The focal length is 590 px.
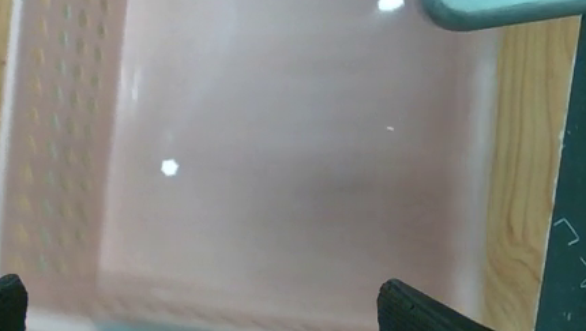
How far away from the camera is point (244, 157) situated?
357 mm

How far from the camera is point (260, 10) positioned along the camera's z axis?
14.55 inches

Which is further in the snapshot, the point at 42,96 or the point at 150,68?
the point at 150,68

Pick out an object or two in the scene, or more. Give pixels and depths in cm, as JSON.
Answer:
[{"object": "pink basket", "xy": [255, 154], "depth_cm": 35.5}]

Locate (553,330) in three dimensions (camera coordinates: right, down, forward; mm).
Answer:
(129, 83, 311)

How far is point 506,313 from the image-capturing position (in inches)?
12.09

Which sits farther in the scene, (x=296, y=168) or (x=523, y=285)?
(x=296, y=168)

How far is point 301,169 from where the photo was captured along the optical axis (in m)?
0.346

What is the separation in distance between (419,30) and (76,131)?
20.7 cm

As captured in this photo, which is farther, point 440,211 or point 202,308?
point 202,308

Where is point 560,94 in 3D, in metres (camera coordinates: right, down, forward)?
(0.131, -0.034, 0.319)

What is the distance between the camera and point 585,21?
0.334 m

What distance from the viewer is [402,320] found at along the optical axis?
136 millimetres

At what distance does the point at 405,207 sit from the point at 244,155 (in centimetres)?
9.8

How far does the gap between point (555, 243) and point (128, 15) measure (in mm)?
291

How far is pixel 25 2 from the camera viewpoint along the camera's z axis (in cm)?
30.6

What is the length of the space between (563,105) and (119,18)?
0.265 m

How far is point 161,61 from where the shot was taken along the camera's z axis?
0.383m
